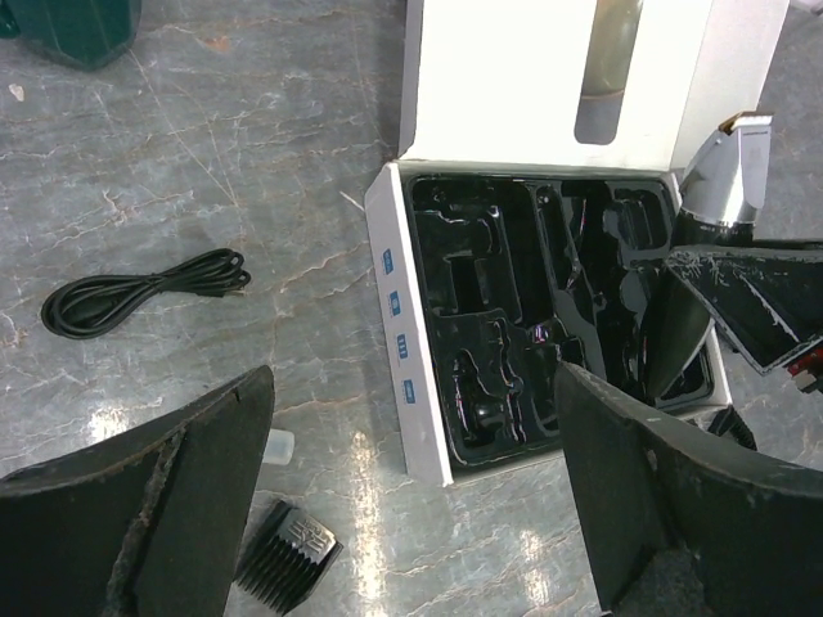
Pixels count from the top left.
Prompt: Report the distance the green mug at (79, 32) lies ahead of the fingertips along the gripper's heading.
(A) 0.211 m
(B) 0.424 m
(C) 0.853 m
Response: A

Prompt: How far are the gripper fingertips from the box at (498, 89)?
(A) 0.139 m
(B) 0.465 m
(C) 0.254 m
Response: C

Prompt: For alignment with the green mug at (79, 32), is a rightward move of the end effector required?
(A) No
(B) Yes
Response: A

